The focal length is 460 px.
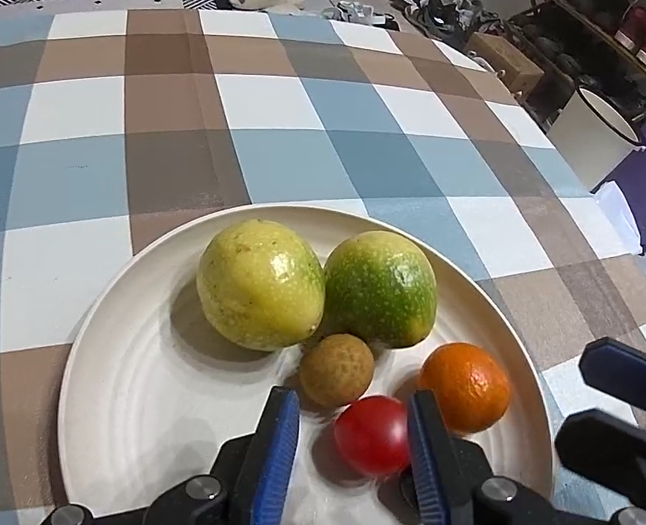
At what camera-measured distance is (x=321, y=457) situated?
19.2cm

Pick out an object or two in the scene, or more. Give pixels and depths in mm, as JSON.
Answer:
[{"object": "small brown fruit", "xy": [336, 370], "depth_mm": 190}, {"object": "shoe rack", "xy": [635, 12], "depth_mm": 1161}, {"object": "cream plate", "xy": [130, 413], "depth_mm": 174}, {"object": "red tomato", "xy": [371, 435], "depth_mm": 176}, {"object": "white bucket", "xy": [594, 127], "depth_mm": 1185}]

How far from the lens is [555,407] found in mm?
251

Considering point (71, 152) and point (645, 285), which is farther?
point (645, 285)

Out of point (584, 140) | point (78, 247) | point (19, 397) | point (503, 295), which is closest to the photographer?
point (19, 397)

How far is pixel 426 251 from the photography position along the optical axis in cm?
25.0

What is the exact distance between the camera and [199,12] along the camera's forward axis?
409 millimetres

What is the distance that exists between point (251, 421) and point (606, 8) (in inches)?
73.79

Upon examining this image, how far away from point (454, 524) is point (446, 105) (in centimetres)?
43.0

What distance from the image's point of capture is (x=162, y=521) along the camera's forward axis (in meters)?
0.063

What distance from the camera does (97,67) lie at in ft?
1.026

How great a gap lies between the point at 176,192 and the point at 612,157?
55.88 inches

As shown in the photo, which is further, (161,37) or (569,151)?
(569,151)

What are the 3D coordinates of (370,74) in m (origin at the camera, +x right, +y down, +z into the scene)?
(0.044, -0.185, 0.421)

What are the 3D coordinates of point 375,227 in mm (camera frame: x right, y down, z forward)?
(29, -19, 250)

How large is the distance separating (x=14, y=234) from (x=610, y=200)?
1.576 meters

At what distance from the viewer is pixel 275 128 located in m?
0.326

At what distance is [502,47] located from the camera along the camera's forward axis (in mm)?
1598
